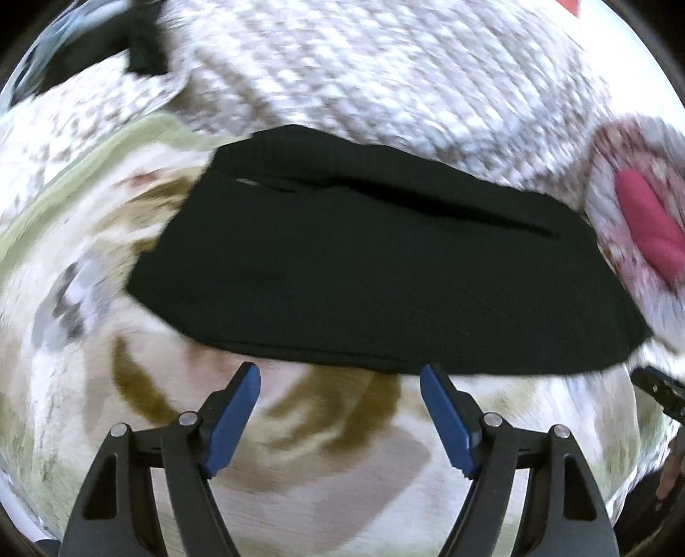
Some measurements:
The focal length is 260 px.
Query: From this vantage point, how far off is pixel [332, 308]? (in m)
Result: 0.149
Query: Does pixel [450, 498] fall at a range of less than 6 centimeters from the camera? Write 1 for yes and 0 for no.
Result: 0
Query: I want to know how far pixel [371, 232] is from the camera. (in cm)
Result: 19.4
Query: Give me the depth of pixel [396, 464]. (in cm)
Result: 10.0
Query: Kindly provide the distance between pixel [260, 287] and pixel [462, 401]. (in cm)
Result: 12.4
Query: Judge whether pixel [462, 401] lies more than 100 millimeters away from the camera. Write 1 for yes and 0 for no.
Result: 0
